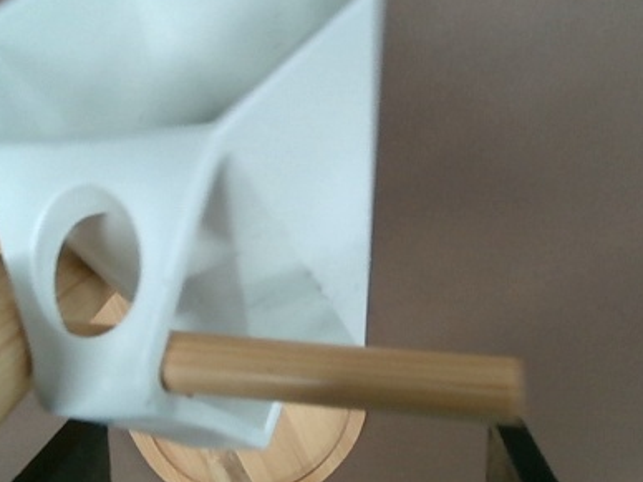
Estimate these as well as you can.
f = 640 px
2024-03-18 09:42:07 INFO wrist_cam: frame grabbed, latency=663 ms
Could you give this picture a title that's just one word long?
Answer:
Dowel
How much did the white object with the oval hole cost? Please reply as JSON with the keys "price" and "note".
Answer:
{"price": null, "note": "The photo doesn't show what it cost, so I can't tell."}
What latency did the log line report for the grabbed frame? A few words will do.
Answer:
663 ms latency
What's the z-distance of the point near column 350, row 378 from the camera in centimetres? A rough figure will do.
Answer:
Seen from the camera, the point near column 350, row 378 lies at a depth of 10 centimeters.
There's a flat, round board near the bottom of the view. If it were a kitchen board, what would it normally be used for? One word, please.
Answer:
Cutting
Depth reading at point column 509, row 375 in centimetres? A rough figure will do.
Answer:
The scene depth at point column 509, row 375 is 9 centimeters.
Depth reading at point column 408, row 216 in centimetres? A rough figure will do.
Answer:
Point column 408, row 216 has a depth from the camera of 38 centimeters.
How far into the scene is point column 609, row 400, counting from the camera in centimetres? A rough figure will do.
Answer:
The image puts point column 609, row 400 at a depth of 41 centimeters.
